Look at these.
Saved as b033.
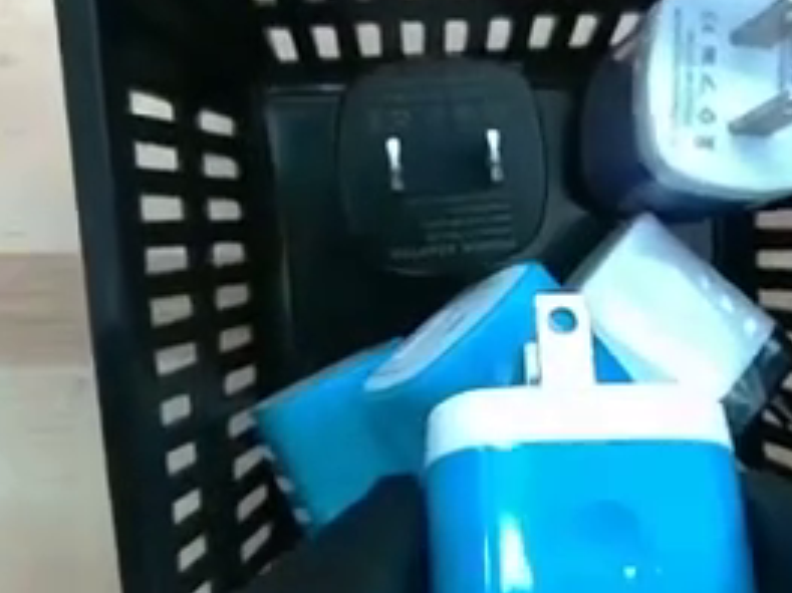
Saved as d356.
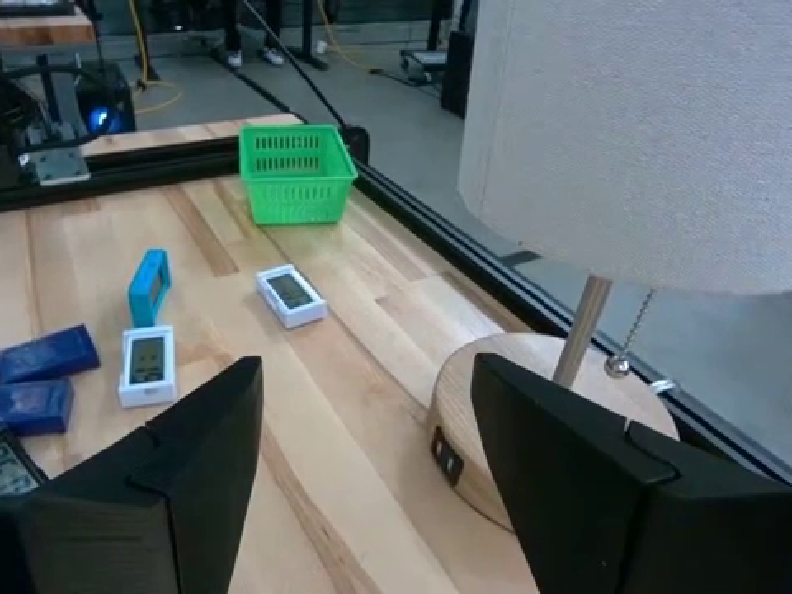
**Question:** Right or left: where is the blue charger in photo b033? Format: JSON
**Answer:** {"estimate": "right"}

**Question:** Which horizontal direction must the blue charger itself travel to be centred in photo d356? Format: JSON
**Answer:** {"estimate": "right"}

